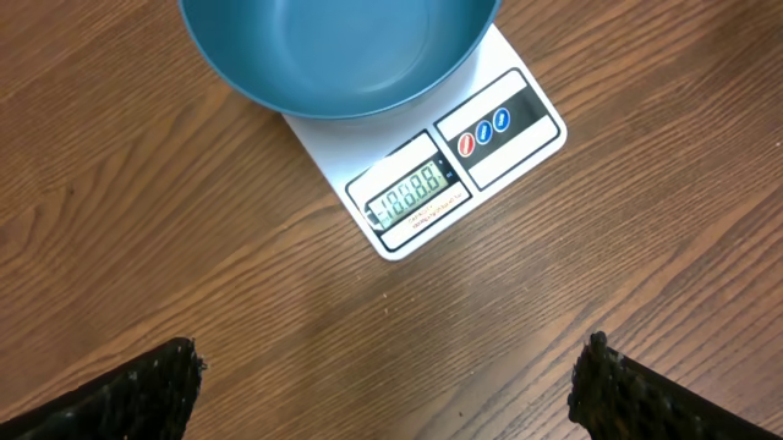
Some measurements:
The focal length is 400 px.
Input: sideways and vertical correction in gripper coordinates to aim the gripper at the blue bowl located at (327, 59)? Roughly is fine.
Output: 4 centimeters left / 5 centimeters up
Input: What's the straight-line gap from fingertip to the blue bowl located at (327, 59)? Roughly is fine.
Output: 22 centimeters
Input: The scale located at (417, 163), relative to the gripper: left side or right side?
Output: right
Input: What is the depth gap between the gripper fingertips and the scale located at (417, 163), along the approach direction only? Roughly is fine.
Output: 18 centimeters
